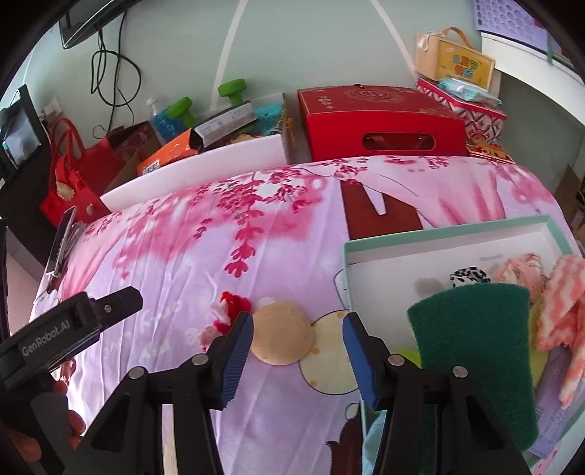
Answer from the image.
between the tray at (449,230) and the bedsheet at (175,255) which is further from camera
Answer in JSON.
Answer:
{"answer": "bedsheet"}
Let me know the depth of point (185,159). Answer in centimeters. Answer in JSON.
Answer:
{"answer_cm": 31}
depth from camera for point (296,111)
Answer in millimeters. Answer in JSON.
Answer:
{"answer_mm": 509}
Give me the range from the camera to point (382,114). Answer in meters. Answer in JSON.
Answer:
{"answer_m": 0.31}
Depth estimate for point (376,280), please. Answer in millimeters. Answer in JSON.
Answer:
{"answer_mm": 181}
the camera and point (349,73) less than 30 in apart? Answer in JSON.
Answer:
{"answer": true}
